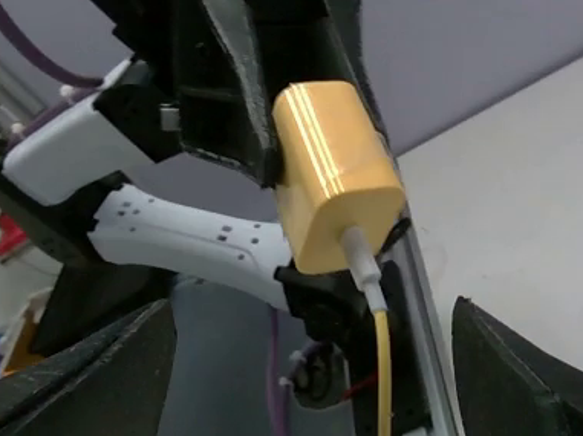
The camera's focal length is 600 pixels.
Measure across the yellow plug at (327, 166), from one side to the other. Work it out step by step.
Real size ≈ 4.6 cm
Edge pixels: (298, 84), (349, 227)
Size in pixels = √((349 - 298)² + (227 - 84)²) = 152 px
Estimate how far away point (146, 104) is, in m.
0.364
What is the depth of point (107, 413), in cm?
10.4
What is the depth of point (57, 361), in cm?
10.2
